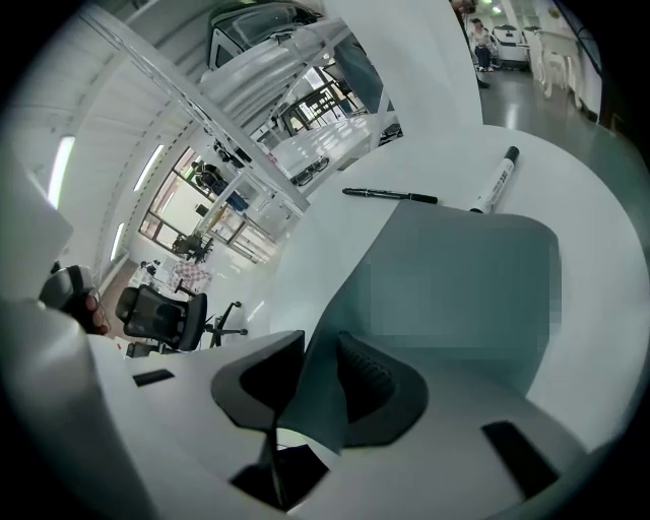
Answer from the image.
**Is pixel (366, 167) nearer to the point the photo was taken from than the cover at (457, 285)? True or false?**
false

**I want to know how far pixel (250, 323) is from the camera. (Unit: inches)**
Looks like 52.5 inches.

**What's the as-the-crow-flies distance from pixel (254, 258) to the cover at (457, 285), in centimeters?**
Roughly 203.6 centimeters in a straight line.

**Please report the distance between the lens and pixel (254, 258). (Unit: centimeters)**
Roughly 186.8 centimeters.

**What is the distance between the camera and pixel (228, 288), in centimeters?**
The camera is 191.5 centimeters from pixel (228, 288).

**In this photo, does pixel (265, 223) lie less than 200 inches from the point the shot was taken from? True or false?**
true

